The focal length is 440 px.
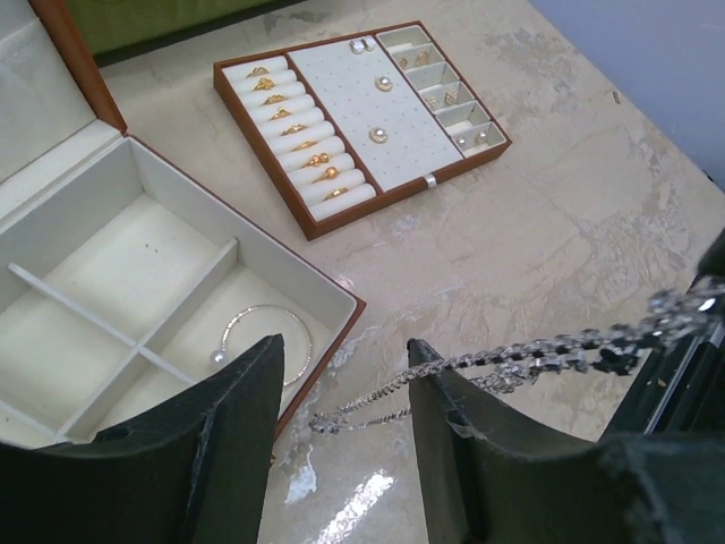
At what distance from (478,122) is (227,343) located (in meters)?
0.299

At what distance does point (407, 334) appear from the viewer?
0.323 m

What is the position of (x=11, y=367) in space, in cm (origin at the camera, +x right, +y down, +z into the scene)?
(-19.9, 5.1, 24.3)

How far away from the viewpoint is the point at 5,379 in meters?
0.240

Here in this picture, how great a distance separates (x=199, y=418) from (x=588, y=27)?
66.2cm

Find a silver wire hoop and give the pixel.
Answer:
(269, 307)

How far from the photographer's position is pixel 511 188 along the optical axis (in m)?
0.413

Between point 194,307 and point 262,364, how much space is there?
17.6 cm

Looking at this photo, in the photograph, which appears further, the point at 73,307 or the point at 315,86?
the point at 315,86

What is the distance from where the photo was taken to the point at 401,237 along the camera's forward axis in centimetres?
35.4

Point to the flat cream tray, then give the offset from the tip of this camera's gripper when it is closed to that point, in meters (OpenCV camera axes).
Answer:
[340,108], offset (-0.016, -0.160, 0.208)

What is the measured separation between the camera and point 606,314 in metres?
0.389

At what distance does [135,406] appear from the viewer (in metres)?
0.254

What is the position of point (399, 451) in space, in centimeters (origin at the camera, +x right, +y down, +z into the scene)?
(1.9, 11.6, 29.0)

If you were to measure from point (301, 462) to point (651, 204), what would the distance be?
439mm

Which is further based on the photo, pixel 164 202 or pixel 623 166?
pixel 623 166

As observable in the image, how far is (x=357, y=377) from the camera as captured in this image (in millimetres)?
300

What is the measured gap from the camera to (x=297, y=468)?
267 millimetres
